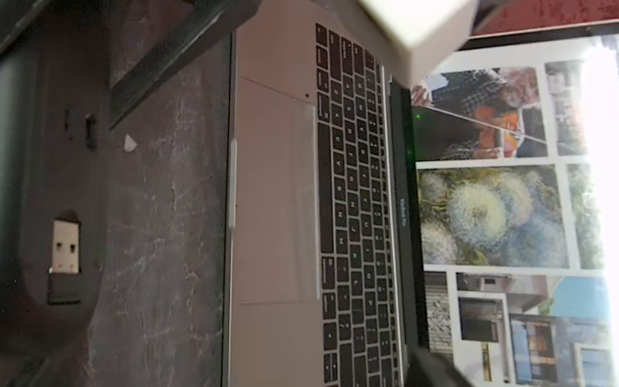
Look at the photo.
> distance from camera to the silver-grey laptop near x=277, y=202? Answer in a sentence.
Measured from the camera, the silver-grey laptop near x=277, y=202 is 0.366 m away.
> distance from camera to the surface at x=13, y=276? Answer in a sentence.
Measured from the camera, the surface at x=13, y=276 is 0.115 m away.
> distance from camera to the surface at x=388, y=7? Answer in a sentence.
Measured from the camera, the surface at x=388, y=7 is 0.106 m away.
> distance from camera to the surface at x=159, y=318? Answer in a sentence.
Measured from the camera, the surface at x=159, y=318 is 0.286 m away.
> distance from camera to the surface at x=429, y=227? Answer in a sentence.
Measured from the camera, the surface at x=429, y=227 is 0.494 m away.
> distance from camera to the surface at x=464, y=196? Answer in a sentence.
Measured from the camera, the surface at x=464, y=196 is 0.489 m away.
